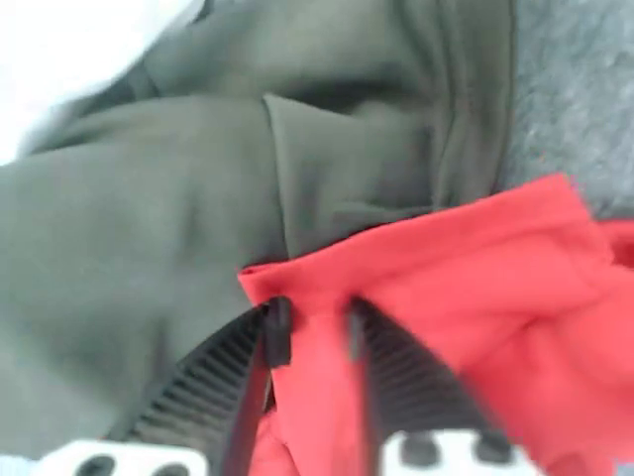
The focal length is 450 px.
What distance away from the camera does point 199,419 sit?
85 millimetres

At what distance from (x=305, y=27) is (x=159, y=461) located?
0.108 m

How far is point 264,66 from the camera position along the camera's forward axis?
125 mm

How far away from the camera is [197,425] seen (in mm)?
83

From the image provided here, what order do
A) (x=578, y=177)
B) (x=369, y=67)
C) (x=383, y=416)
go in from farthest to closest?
1. (x=578, y=177)
2. (x=369, y=67)
3. (x=383, y=416)

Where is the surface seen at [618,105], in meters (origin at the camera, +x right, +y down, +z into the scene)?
(0.094, -0.041, 0.138)

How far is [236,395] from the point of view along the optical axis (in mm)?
92

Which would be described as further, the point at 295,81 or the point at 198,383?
the point at 295,81

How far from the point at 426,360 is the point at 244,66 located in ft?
0.300

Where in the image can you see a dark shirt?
(150, 228)

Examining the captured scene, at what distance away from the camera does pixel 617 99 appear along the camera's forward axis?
13.8 centimetres

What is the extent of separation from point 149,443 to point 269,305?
0.168 ft

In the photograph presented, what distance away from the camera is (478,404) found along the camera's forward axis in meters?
0.086

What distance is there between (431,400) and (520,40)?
0.106 m

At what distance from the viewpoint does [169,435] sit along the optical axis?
0.265 ft

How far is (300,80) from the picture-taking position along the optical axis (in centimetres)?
12.3

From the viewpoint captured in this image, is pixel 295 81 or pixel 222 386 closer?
pixel 222 386

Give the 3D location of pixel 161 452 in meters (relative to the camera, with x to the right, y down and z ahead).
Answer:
(-0.025, 0.035, 0.073)
